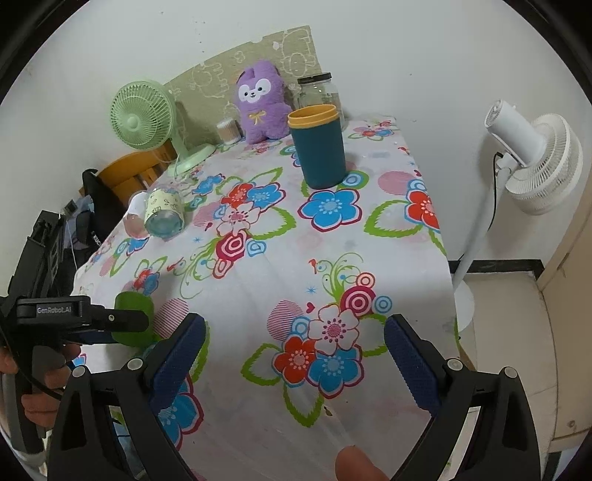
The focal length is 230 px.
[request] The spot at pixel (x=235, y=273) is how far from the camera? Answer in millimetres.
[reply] Roughly 243 millimetres.
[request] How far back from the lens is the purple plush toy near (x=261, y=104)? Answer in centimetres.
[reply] Roughly 45.5 centimetres.
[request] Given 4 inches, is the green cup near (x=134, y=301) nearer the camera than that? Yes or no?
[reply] No.
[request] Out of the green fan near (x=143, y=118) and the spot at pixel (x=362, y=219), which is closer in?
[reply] The spot at pixel (x=362, y=219).
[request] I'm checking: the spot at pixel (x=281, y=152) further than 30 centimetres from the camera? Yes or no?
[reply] Yes.
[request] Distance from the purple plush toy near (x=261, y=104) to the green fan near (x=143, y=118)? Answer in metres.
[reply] Roughly 0.308 metres.
